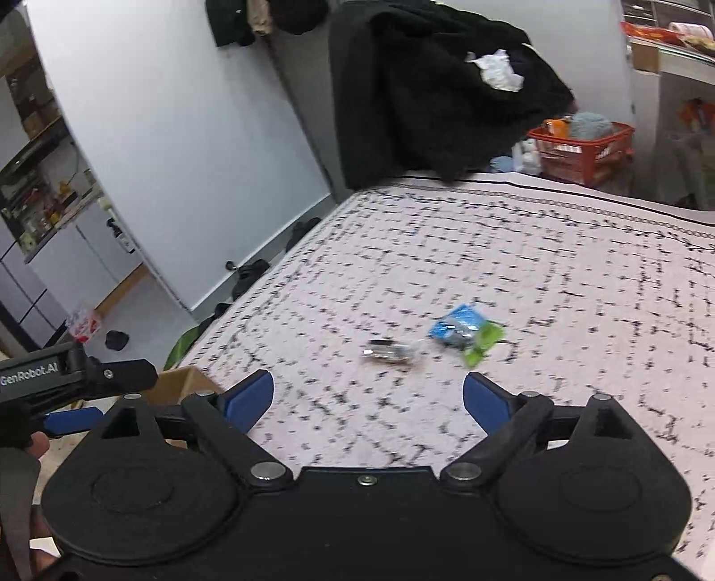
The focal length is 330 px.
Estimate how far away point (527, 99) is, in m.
0.50
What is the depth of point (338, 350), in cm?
36.3
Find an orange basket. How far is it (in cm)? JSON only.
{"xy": [586, 150], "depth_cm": 37.5}
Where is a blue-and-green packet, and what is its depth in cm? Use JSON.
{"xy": [465, 333], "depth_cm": 28.8}
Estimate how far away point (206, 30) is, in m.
0.95
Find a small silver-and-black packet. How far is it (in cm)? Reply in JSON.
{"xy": [389, 351], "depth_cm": 31.5}
